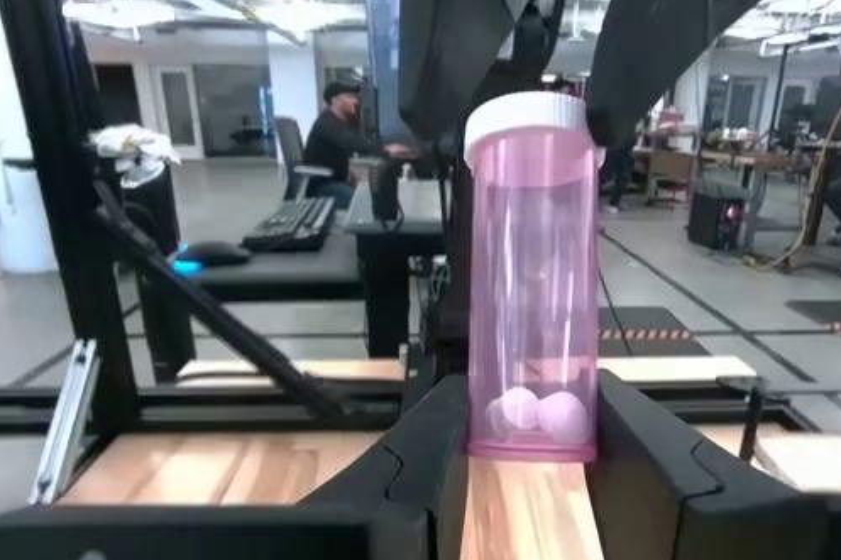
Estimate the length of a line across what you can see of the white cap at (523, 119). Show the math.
True size ≈ 2.2 cm
Edges: (465, 136), (584, 103)
Size in pixels = sqrt((584 - 465)^2 + (136 - 103)^2) = 123 px
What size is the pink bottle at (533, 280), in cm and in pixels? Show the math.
True size ≈ 6.3 cm
Edges: (533, 92), (533, 459)
Size in pixels = 459 - 92 = 367 px
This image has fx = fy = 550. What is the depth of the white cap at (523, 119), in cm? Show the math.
Depth = focal length * true size / size in pixels = 550 * 2.2 / 123 = 9.8 cm
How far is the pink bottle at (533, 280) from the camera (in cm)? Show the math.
Depth = focal length * true size / size in pixels = 550 * 6.3 / 367 = 9.4 cm
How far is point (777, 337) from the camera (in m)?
2.977
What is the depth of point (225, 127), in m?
4.527
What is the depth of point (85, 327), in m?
0.529
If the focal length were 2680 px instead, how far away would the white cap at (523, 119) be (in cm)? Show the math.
Depth = focal length * true size / size in pixels = 2680 * 2.2 / 123 = 47.9 cm
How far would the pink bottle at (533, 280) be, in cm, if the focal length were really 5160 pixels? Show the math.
Depth = focal length * true size / size in pixels = 5160 * 6.3 / 367 = 88.6 cm
